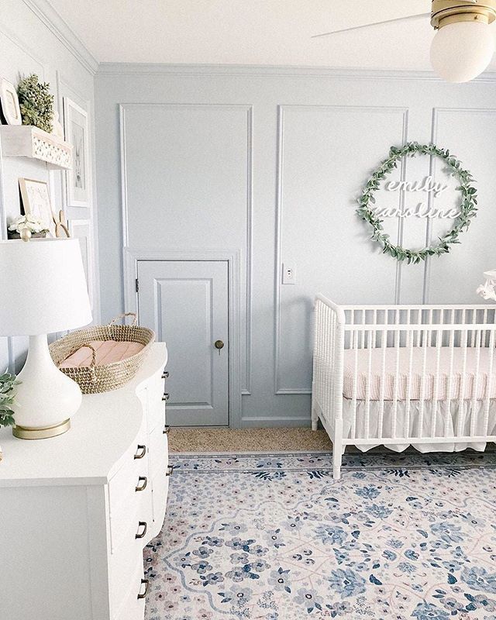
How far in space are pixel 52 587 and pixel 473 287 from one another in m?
3.24

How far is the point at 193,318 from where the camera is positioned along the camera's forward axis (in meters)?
3.79

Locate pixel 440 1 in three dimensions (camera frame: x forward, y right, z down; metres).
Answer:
(1.76, 0.59, -0.94)

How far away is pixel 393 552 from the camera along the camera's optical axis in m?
2.47

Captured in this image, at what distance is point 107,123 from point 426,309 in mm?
2361

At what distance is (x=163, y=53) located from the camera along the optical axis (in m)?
3.29

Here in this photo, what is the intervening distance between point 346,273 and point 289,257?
1.30 ft

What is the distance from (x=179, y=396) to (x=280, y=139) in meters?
1.80

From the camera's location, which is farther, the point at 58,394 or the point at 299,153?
the point at 299,153

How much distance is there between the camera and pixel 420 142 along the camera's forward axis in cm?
369

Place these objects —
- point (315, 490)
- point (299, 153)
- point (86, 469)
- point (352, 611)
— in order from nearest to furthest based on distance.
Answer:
point (86, 469)
point (352, 611)
point (315, 490)
point (299, 153)

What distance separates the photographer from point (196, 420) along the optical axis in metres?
3.89

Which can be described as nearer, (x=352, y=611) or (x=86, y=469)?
(x=86, y=469)

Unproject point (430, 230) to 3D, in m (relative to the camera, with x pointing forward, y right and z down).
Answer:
(3.76, 1.19, -0.52)

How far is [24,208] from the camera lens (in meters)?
2.22

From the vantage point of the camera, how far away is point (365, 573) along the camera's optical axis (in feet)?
7.66

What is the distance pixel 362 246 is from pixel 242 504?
71.9 inches

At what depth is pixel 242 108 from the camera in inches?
141

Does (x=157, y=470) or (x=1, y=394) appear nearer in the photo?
(x=1, y=394)

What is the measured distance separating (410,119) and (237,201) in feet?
3.98

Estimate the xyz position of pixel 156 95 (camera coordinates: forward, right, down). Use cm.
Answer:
(356, -56, -132)

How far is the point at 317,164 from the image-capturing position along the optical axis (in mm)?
3676

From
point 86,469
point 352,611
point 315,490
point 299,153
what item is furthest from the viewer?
point 299,153
